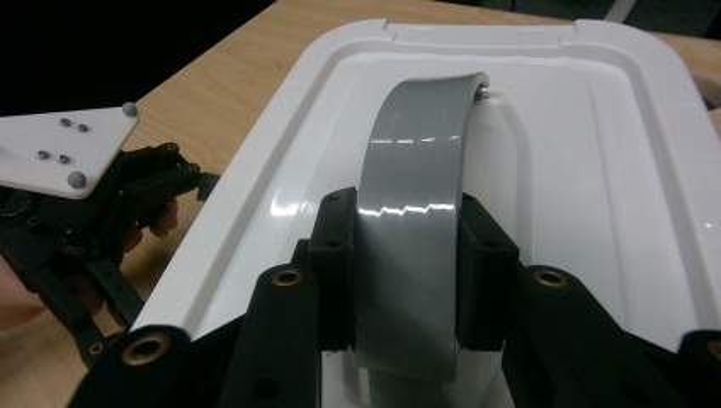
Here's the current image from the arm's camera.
Can you tell how far the lid at (587, 153) is from the camera (cm)? Roughly is fine. Spell it out.

fifteen centimetres

So which is further, point (686, 131) or point (381, 271)?

point (686, 131)

Where along the depth axis is point (70, 209), counting from the camera (cm)? Roughly is fine. Spell it out.

nineteen centimetres

